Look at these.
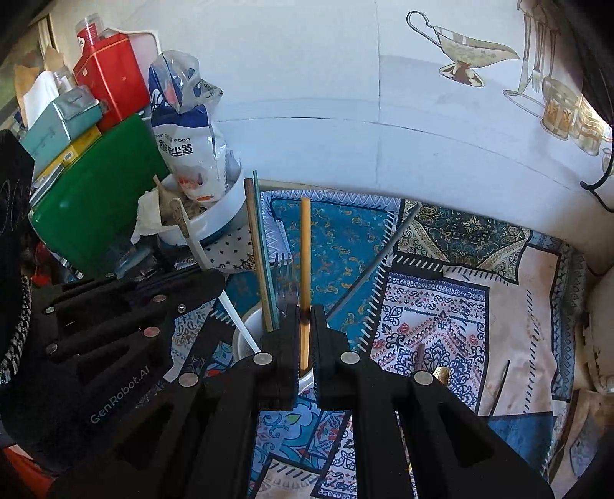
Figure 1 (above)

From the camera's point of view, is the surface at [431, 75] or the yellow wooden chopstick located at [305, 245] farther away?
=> The surface at [431, 75], I'd say.
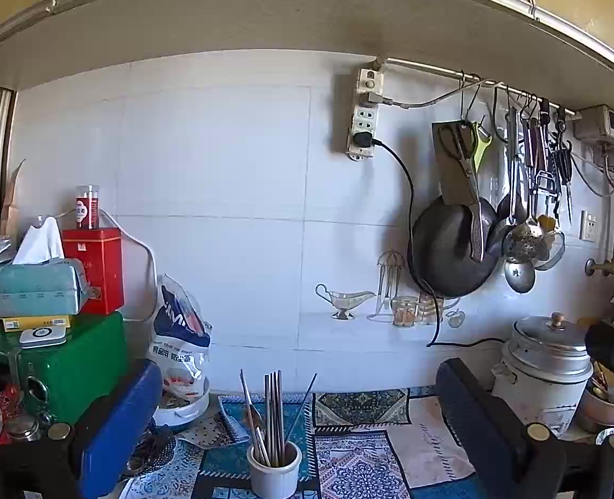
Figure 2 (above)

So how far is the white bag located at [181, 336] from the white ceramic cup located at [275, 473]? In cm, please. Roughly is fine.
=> approx 32 centimetres
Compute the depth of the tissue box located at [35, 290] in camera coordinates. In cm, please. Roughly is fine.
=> It's about 47 centimetres away.
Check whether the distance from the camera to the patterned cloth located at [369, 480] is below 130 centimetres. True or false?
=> true
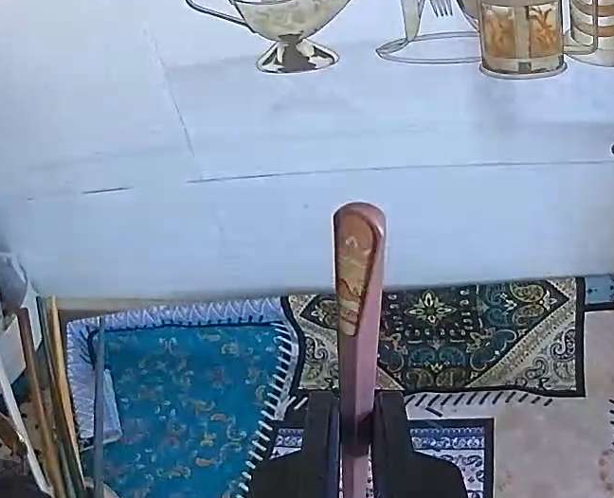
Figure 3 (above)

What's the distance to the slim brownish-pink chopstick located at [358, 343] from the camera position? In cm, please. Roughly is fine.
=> Depth: 10 centimetres.
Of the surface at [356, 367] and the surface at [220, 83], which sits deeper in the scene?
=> The surface at [220, 83] is further.
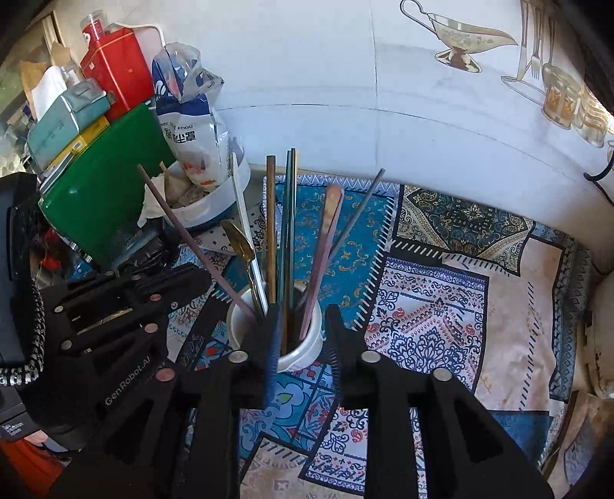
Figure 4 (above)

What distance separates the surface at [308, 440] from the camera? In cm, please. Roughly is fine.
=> The camera is 22 centimetres from the surface at [308, 440].
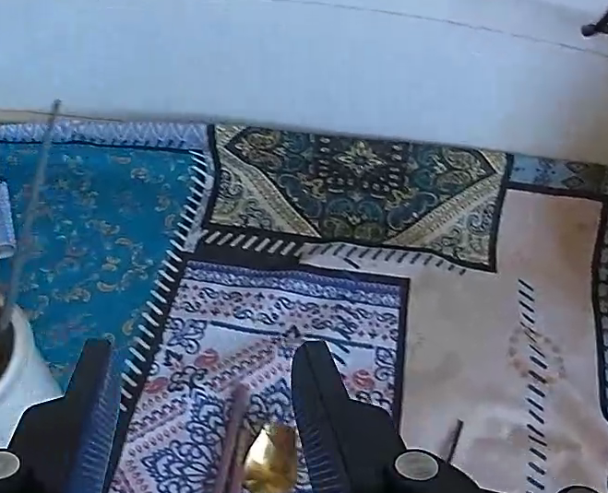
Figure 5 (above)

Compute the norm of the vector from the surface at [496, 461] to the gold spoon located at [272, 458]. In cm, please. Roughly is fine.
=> Roughly 15 centimetres in a straight line.
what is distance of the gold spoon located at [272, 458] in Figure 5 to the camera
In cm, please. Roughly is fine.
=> About 33 centimetres from the camera.
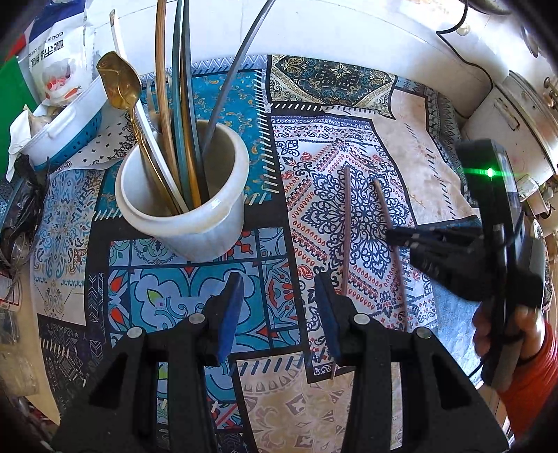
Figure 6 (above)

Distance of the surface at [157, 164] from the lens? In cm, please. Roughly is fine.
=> I'd say 13 centimetres.
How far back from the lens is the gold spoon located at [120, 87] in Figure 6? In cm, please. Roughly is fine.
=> Approximately 9 centimetres.
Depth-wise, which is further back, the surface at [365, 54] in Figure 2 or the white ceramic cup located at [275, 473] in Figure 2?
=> It's the surface at [365, 54] in Figure 2.
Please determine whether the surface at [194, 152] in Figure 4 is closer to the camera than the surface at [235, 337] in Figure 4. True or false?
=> false
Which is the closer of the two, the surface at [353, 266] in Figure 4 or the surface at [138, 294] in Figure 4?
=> Closer: the surface at [138, 294] in Figure 4
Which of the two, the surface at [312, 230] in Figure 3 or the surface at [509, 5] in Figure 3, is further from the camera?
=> Looks like the surface at [312, 230] in Figure 3.
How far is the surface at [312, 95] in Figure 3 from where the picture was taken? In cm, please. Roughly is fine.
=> 39 centimetres or so.
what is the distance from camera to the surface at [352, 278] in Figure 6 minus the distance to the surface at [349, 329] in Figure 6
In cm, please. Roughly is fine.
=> Estimated 13 centimetres.
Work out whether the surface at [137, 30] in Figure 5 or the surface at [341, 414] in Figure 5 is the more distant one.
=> It's the surface at [137, 30] in Figure 5.
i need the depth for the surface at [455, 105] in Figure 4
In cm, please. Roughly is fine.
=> About 20 centimetres from the camera.
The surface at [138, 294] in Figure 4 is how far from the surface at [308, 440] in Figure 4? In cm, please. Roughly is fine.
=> ~24 centimetres
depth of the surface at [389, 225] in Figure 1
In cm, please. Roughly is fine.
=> 37 centimetres from the camera.
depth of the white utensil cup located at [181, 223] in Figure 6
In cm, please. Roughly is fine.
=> 11 centimetres.
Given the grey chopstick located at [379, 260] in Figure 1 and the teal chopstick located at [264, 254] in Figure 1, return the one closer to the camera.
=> The teal chopstick is closer to the camera.
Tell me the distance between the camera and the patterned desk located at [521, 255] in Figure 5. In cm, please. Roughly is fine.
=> Looks like 46 centimetres.
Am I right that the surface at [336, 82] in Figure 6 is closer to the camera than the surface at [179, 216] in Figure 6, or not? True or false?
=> false
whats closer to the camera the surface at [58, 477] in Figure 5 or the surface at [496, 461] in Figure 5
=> The closer one is the surface at [58, 477] in Figure 5.
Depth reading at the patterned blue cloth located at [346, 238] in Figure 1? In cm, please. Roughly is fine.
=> Approximately 38 centimetres.
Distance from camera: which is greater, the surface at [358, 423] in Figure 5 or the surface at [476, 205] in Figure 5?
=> The surface at [476, 205] in Figure 5, by depth.
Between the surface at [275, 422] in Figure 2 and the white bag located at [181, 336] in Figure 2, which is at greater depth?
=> The white bag located at [181, 336] in Figure 2 is further away.
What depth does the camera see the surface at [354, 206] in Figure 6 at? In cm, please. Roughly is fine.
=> That's 24 centimetres.
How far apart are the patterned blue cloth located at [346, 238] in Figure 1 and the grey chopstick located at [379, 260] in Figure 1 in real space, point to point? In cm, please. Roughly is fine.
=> About 7 centimetres.
